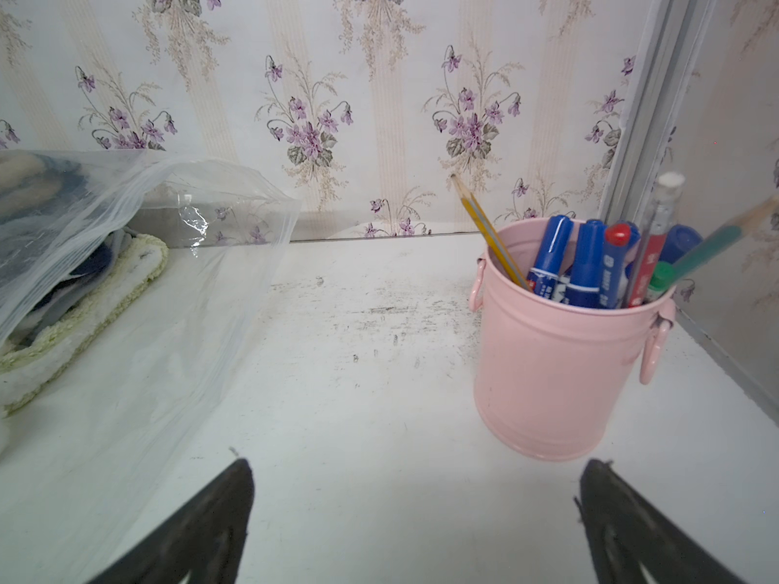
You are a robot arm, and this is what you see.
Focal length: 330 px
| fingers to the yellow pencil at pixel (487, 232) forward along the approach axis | 12 cm |
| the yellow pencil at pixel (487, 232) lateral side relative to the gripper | Right |
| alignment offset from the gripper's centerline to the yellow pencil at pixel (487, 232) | 4 cm to the right; 3 cm up |
